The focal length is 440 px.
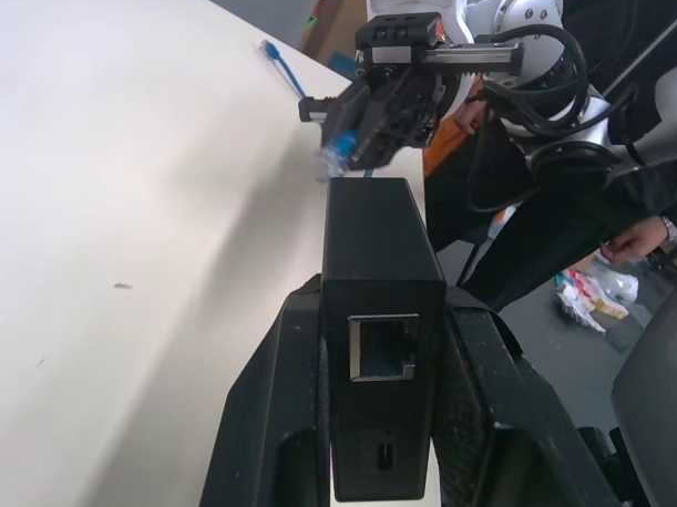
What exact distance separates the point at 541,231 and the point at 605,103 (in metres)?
0.55

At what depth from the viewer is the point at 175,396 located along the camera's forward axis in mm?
171

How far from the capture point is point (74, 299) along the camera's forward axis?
0.18m

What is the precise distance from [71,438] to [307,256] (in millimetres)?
162

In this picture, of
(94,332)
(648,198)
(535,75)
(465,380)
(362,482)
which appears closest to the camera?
(465,380)

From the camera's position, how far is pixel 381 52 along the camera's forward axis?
0.22m

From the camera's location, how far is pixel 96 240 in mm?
207

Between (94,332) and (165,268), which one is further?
(165,268)

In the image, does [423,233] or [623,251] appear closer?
[423,233]

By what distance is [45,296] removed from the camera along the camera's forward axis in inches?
6.87

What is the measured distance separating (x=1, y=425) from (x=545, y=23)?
34.2 centimetres

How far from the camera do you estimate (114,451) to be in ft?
0.48

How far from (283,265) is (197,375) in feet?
0.31

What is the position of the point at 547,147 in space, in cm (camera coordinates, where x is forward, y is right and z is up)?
(33.2, 16.0, 8.1)

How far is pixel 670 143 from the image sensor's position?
0.32 metres

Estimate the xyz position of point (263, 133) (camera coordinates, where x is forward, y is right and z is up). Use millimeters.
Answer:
(361, -62, 100)

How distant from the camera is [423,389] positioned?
7.6 centimetres

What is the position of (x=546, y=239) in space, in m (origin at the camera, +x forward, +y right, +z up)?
(0.839, 0.401, 0.027)

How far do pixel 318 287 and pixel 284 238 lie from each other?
0.20m

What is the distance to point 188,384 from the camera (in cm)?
17.7

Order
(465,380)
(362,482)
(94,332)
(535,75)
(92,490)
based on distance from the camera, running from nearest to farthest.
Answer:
(465,380) < (362,482) < (92,490) < (94,332) < (535,75)

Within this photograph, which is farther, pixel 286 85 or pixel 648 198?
pixel 648 198
